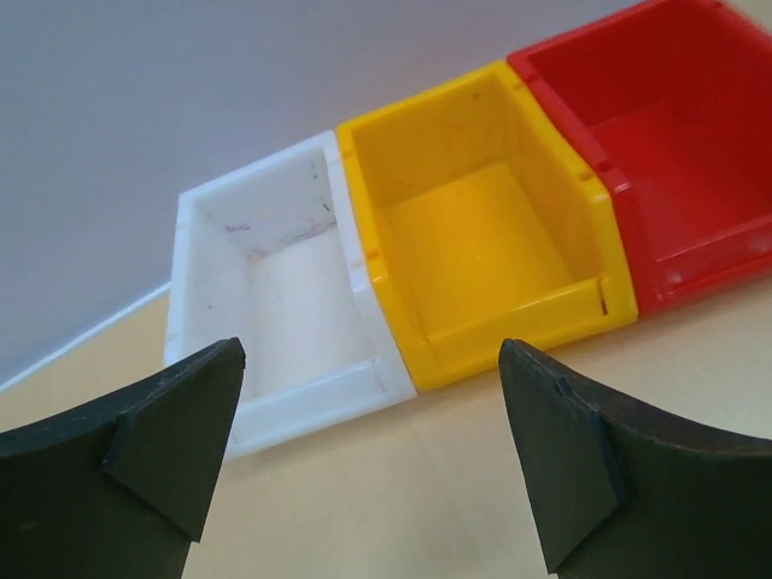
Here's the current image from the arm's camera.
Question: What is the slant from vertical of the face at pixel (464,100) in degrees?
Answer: 7 deg

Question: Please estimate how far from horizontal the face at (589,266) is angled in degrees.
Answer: 87 deg

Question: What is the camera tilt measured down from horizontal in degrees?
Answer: 52 deg

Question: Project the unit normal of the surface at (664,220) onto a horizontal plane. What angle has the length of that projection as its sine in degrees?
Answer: 2 deg

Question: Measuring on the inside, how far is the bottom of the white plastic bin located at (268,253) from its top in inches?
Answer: 3in

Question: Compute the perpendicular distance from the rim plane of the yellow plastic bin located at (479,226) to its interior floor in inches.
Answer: 3in

